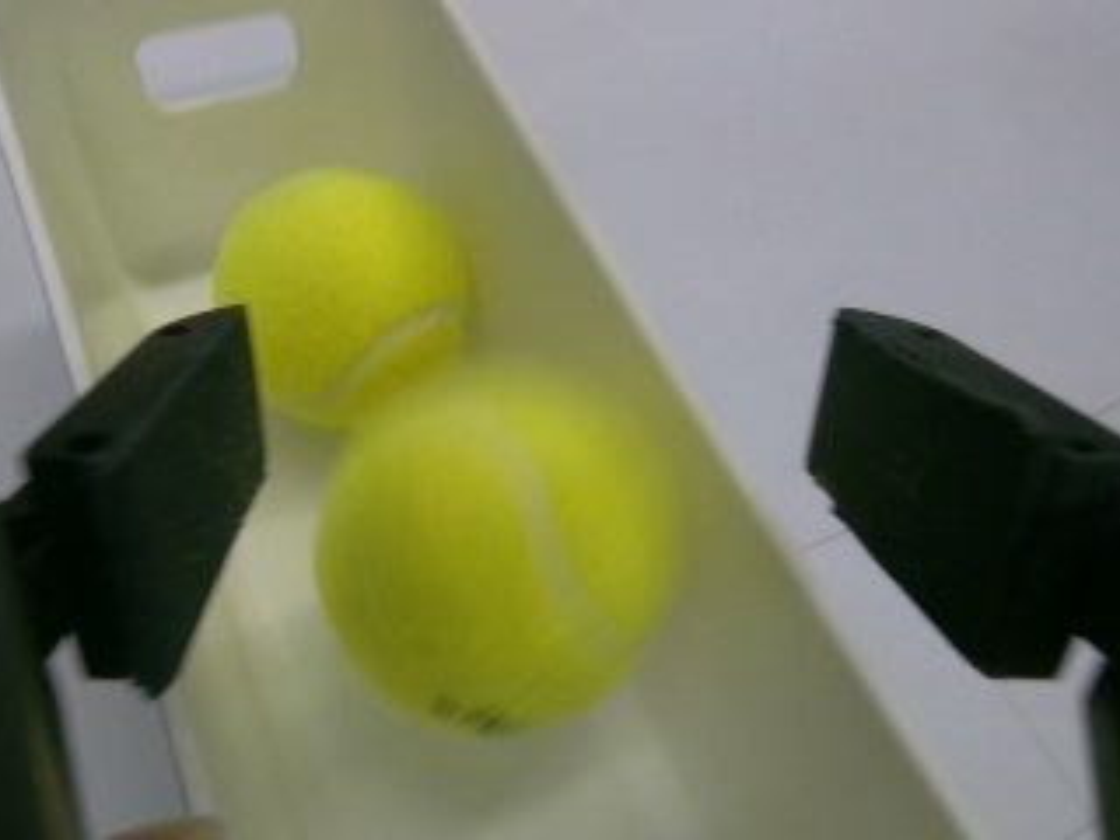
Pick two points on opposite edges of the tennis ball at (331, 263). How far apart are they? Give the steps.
True size ≈ 5.6 cm
Edges: (291, 181), (395, 391)
Size in pixels = √((395 − 291)² + (391 − 181)²) = 234 px
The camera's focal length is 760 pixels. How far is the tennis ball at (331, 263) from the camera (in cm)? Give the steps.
Depth = focal length × true size ÷ size in pixels = 760 × 5.6 ÷ 234 = 18.2 cm
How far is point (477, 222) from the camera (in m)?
0.186
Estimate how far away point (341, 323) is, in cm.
17.4
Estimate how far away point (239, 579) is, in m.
0.195
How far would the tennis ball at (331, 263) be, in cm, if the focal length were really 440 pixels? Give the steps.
Depth = focal length × true size ÷ size in pixels = 440 × 5.6 ÷ 234 = 10.5 cm
